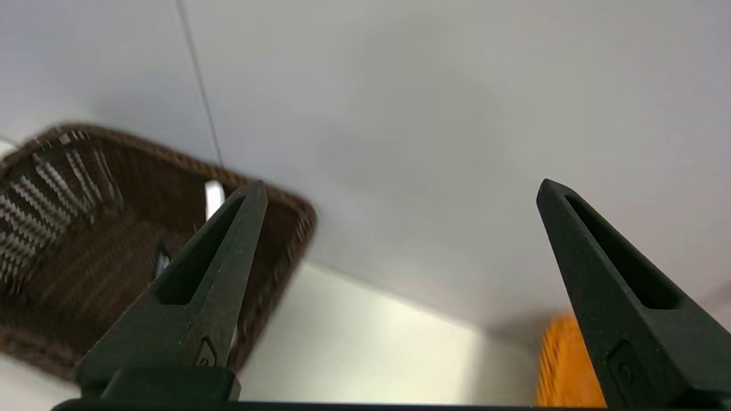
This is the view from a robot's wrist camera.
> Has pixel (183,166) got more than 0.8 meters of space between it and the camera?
no
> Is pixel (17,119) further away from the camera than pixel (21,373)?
yes
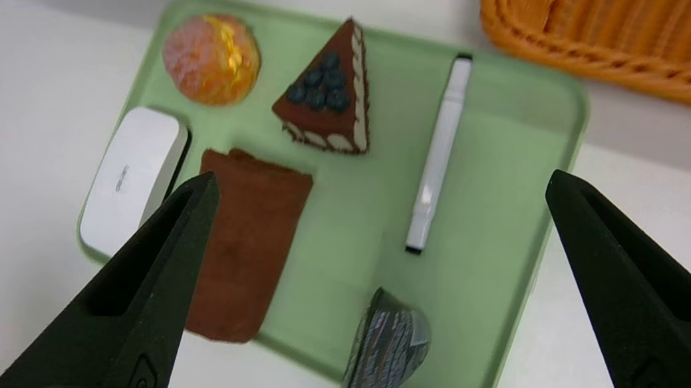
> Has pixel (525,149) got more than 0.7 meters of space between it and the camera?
no
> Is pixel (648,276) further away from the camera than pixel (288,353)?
no
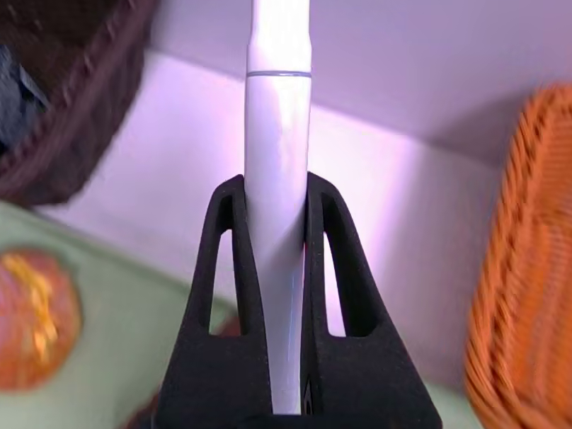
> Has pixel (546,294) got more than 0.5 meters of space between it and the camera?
no
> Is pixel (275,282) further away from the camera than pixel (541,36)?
no
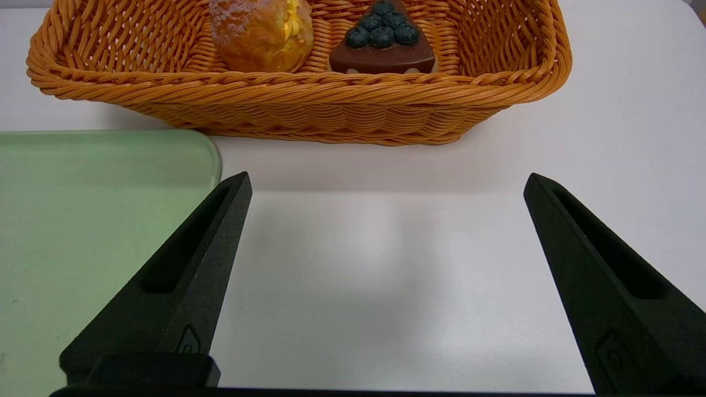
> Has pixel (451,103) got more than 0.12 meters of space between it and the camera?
yes
